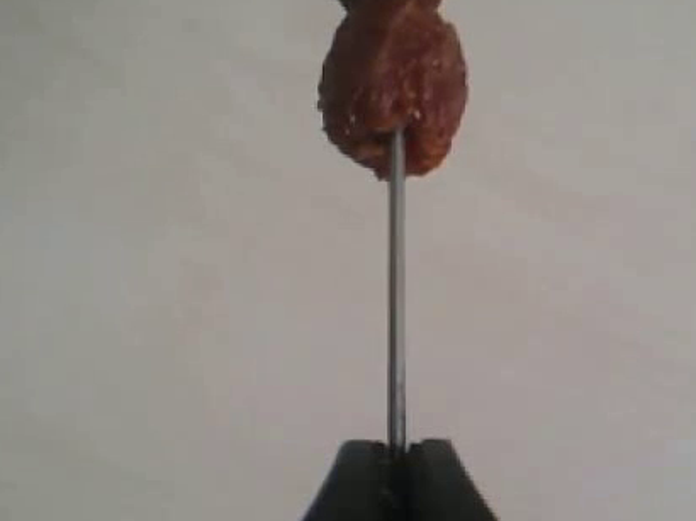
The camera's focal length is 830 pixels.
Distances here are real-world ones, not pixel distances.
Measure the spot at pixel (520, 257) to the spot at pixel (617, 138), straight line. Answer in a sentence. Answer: The distance is about 43 mm.
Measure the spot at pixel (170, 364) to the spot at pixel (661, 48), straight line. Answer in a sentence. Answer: The distance is about 165 mm.
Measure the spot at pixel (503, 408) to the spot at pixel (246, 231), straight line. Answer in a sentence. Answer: The distance is about 91 mm.
